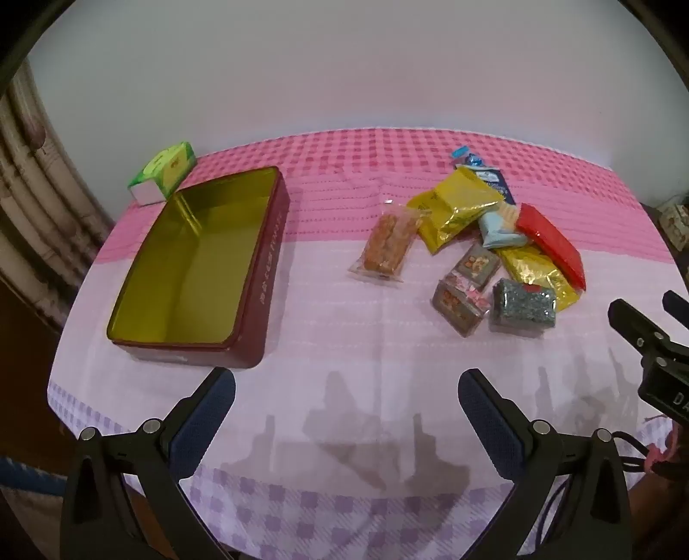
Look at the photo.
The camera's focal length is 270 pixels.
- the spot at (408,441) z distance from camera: 17 cm
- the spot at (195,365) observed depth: 22 cm
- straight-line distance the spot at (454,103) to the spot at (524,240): 34 cm
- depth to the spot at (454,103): 38 cm
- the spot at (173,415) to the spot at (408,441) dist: 16 cm
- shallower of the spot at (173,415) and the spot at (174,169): the spot at (173,415)
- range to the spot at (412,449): 16 cm
